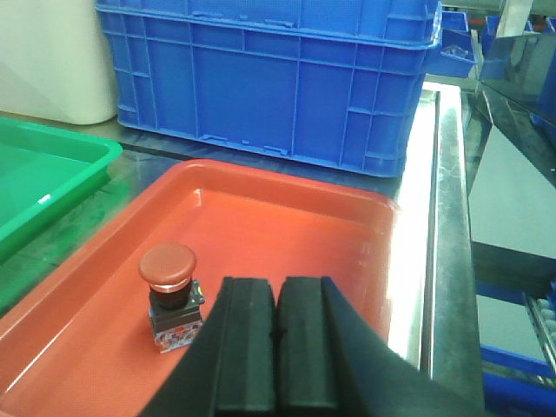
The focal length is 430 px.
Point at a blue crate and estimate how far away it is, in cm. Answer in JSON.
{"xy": [319, 100], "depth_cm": 51.2}
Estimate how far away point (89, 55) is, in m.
0.578
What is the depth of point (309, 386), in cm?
7.7
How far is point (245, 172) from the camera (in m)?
0.477
